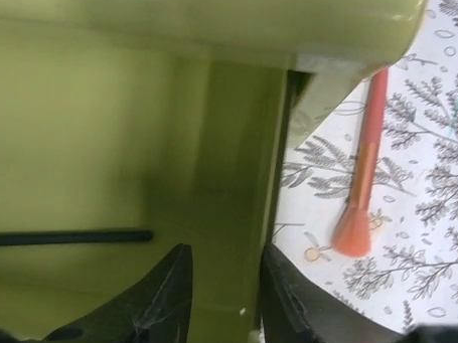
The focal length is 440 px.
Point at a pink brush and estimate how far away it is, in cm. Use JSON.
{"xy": [352, 238], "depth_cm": 26.1}
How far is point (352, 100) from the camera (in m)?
0.265
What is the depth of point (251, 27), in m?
0.087
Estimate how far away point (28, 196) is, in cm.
20.3
